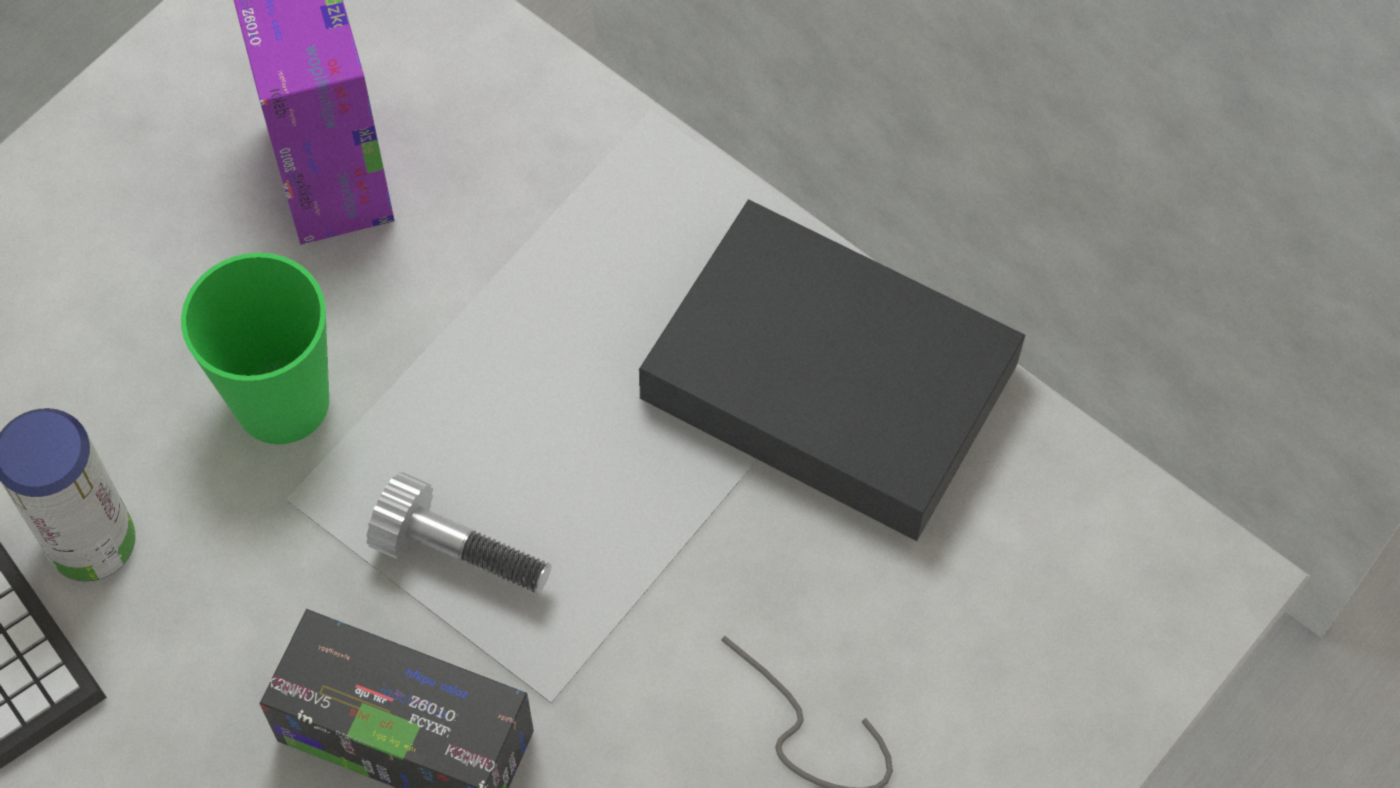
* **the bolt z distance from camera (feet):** 5
